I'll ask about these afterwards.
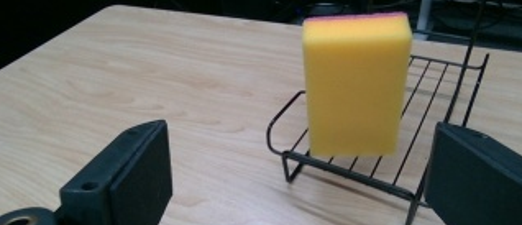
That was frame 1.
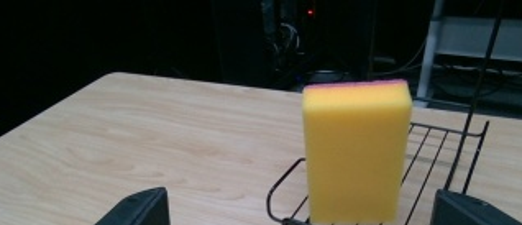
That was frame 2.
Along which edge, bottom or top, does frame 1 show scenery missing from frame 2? bottom
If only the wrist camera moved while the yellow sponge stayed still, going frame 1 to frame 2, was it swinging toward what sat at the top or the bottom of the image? the top
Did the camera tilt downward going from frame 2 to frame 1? yes
